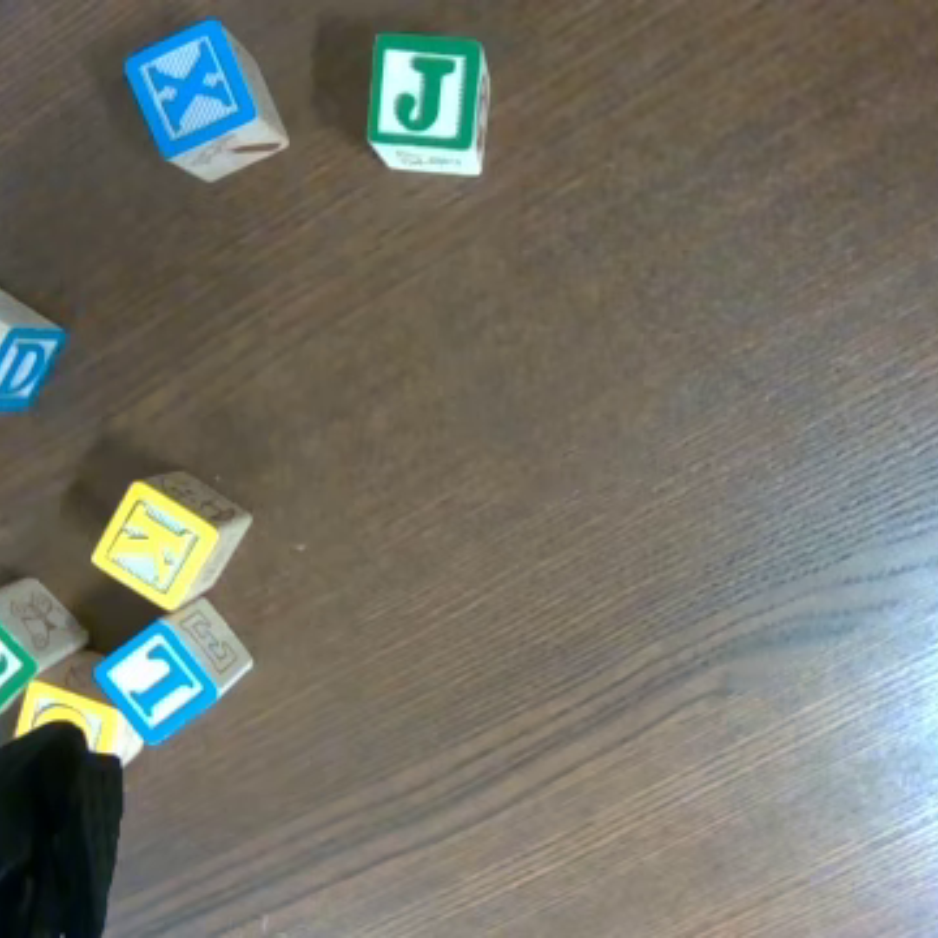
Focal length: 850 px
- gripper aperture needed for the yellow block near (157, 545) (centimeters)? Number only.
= 3.0
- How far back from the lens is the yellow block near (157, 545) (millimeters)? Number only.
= 254
